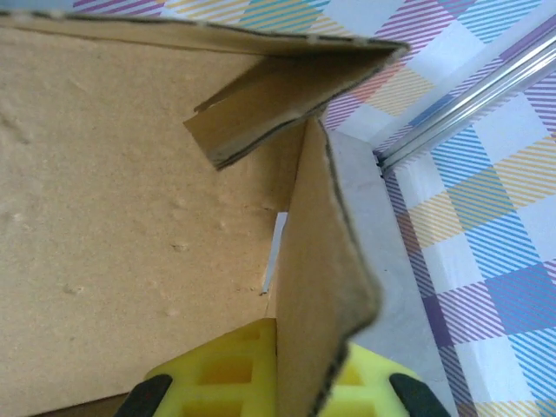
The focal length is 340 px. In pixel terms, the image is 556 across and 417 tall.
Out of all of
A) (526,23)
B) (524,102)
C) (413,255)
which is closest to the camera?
(526,23)

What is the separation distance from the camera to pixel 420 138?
2.193ft

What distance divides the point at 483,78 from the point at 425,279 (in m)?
0.369

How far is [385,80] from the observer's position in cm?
55.5

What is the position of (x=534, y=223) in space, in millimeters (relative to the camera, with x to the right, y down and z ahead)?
(397, 21, 514)

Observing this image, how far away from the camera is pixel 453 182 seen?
0.628 meters

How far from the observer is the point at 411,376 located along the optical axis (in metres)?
0.063

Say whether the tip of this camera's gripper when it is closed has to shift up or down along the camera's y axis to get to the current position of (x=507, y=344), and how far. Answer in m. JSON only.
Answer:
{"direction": "down", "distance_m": 0.171}

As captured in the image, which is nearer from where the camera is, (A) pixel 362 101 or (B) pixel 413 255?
(A) pixel 362 101

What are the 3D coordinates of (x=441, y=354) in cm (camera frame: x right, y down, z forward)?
(29.4, 25.3, 59.3)

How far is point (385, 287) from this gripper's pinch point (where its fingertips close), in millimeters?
470

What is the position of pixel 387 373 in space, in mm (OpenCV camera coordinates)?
(21, 31, 63)

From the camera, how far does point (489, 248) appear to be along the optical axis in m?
0.562

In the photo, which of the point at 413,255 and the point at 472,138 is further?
the point at 413,255

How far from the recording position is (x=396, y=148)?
0.707 m

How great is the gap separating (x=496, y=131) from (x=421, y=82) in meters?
0.155

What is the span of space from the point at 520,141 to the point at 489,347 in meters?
0.336

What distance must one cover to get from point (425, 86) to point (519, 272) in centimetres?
33.5

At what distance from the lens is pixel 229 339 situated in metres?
0.078

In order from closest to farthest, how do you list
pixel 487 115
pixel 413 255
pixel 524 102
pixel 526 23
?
pixel 526 23, pixel 524 102, pixel 487 115, pixel 413 255

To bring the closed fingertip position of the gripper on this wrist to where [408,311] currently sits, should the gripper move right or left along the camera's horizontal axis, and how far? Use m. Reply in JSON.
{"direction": "right", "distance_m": 0.209}

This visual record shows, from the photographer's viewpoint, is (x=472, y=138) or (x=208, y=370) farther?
(x=472, y=138)

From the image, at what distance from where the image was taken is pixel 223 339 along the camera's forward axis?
78 millimetres

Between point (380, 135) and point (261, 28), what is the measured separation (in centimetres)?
34.2

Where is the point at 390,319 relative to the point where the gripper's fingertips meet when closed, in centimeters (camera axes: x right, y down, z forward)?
(16.9, 12.5, 40.5)

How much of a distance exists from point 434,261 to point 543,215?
0.611ft

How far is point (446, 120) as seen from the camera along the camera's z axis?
0.631 m
